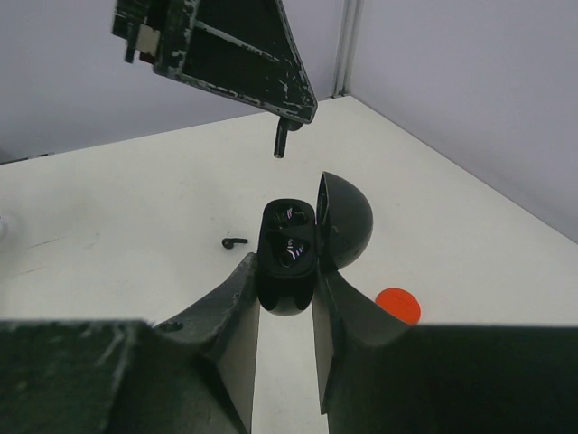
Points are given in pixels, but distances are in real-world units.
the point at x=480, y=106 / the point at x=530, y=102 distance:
8.0 cm
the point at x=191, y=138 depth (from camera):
62.9 cm
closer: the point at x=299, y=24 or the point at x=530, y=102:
the point at x=530, y=102
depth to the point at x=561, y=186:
51.0 cm
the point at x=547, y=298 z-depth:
41.7 cm
